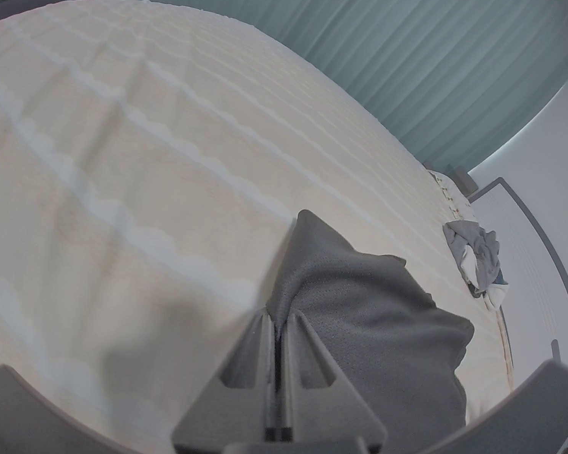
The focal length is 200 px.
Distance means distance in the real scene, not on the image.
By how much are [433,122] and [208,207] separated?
1.79 metres

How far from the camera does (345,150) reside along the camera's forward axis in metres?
0.33

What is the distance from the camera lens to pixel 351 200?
0.788 ft

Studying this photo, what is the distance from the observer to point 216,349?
0.289 feet

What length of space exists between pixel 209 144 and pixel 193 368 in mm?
160

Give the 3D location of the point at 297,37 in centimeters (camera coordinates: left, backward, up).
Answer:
(-10.7, -100.0, 130.2)

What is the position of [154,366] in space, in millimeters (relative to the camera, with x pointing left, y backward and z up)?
(57, -68, -64)

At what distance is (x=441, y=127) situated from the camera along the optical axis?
1.19 metres

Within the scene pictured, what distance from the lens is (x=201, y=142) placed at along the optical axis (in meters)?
0.15

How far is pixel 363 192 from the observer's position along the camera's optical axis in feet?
0.91

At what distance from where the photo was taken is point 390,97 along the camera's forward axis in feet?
3.80

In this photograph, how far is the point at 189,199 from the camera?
120 millimetres

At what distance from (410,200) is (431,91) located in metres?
1.31

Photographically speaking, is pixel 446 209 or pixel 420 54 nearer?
pixel 446 209

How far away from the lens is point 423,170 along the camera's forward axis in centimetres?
106.7

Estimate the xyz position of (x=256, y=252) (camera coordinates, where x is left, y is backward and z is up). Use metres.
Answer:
(0.018, -0.131, -0.017)

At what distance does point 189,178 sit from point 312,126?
0.806 feet

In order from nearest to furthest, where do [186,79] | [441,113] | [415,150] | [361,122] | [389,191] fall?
[186,79] → [389,191] → [361,122] → [441,113] → [415,150]

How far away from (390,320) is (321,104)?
1.508 ft

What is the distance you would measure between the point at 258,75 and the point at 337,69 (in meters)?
1.24

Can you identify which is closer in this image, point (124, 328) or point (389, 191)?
point (124, 328)

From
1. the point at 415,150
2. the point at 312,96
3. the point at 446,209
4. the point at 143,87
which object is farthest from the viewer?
the point at 415,150

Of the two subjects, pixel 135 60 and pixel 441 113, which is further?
pixel 441 113
